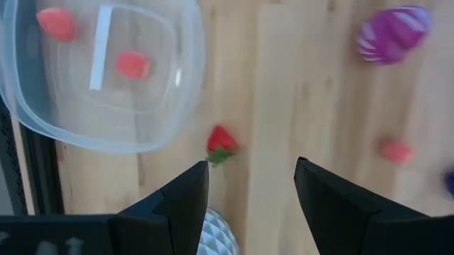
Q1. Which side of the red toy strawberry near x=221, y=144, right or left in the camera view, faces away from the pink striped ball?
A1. Left

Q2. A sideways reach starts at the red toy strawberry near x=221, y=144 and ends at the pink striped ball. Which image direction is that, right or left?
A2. Right

